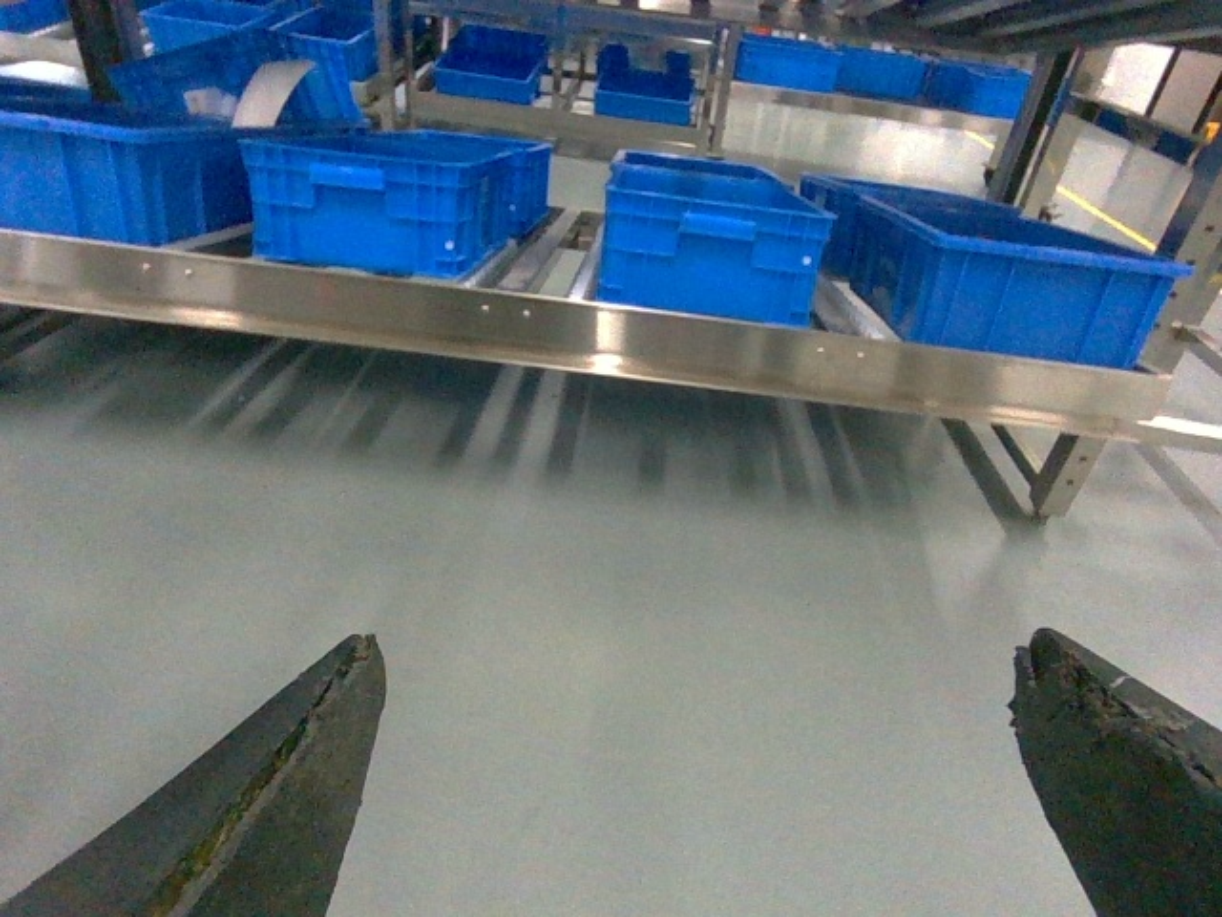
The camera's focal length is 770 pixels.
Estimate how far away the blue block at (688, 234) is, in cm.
106.7
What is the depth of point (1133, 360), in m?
1.09
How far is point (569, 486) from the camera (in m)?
1.31
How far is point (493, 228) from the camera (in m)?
1.32
